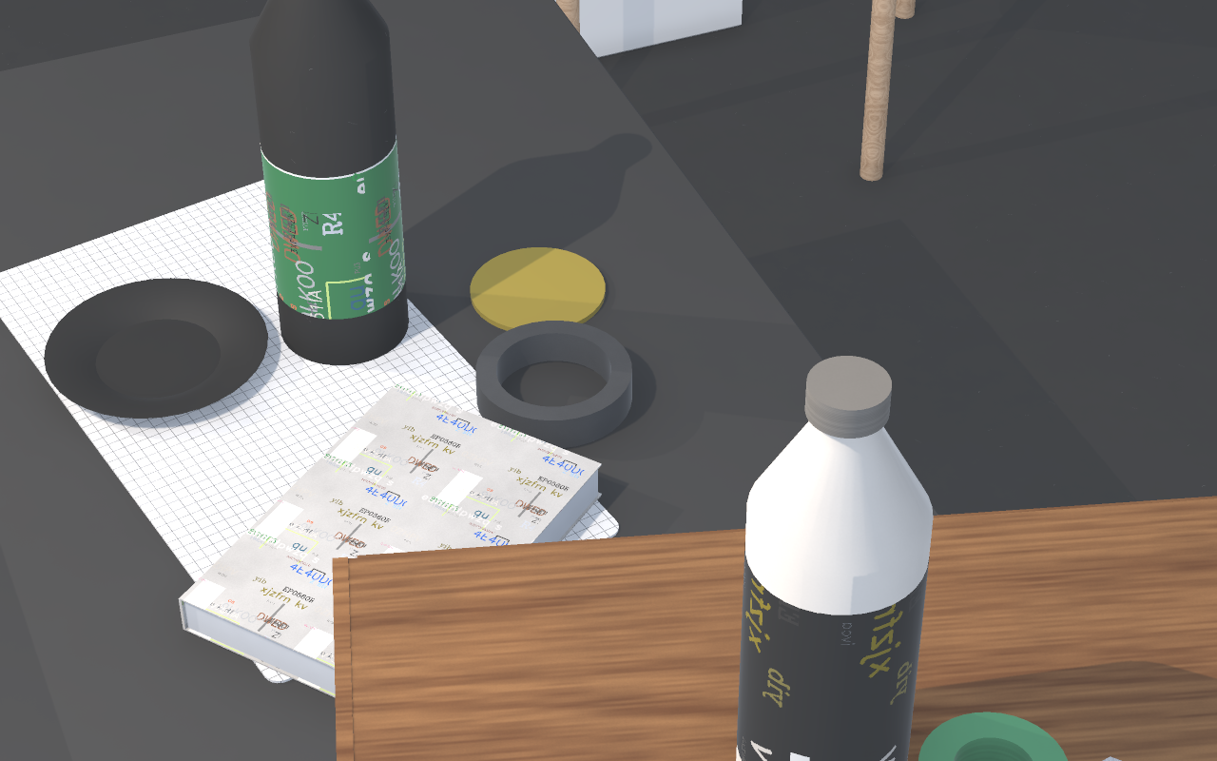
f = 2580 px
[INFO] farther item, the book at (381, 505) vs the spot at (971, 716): The book at (381, 505).
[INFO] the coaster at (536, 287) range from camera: 1.8 m.
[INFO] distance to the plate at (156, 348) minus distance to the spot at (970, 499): -1.0 m.
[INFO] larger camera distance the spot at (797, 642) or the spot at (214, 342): The spot at (214, 342).
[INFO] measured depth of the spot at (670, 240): 1.8 m.
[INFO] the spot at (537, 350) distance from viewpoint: 1.7 m.
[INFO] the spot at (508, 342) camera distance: 1.7 m.
